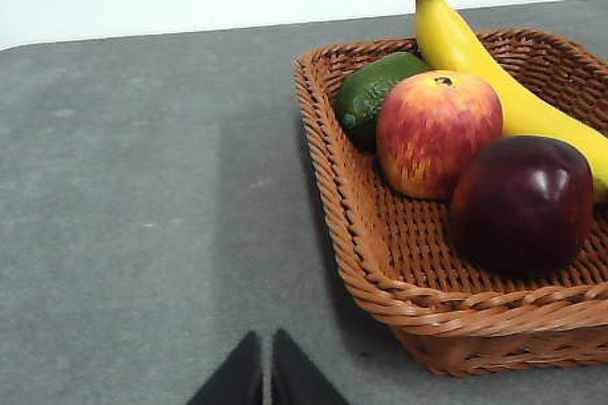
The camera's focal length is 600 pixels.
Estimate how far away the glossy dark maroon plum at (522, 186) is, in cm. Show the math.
Actual size: about 6.5 cm
Endpoints: (522, 136), (522, 275)
Size in the image = 275 - 136 = 139 px
Distance from the camera = focal length * actual size / size in the image = 600 * 6.5 / 139 = 28.1 cm
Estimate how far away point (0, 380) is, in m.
0.272
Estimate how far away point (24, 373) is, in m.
0.275
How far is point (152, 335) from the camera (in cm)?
29.0
